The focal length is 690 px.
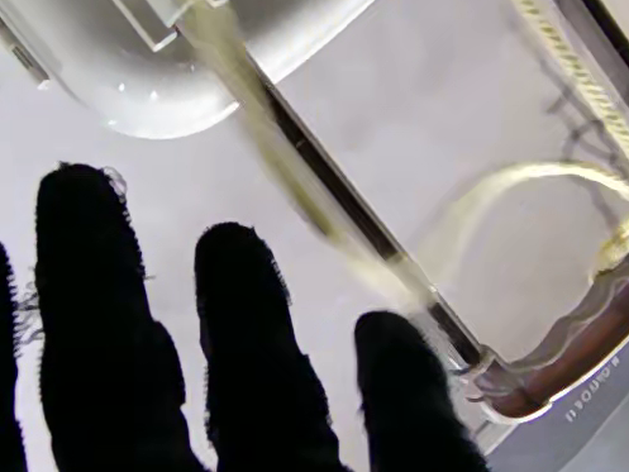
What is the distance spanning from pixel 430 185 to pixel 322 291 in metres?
0.101

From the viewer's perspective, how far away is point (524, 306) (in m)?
0.484

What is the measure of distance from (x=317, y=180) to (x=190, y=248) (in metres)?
0.234

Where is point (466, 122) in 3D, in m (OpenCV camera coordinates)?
(0.100, -0.077, 0.470)

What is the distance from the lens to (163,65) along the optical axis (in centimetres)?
20.5

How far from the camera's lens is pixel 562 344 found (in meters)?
0.237

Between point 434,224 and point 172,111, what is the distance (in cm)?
28.2

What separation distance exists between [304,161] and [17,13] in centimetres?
10.6

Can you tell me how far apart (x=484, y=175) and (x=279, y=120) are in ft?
0.990

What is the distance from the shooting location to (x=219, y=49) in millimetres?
199

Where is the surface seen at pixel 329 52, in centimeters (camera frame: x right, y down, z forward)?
(0.9, -11.7, 43.6)

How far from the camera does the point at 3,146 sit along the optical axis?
1.276 feet

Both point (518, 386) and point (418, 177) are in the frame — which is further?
point (418, 177)

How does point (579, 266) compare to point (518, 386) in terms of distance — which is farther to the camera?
point (579, 266)

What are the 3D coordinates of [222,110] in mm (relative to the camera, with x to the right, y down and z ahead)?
(-30, -41, 221)

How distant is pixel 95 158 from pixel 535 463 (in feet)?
1.120

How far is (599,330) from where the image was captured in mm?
235

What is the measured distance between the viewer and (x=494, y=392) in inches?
9.02

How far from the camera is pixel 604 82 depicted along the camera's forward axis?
228mm

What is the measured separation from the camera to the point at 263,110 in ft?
0.658
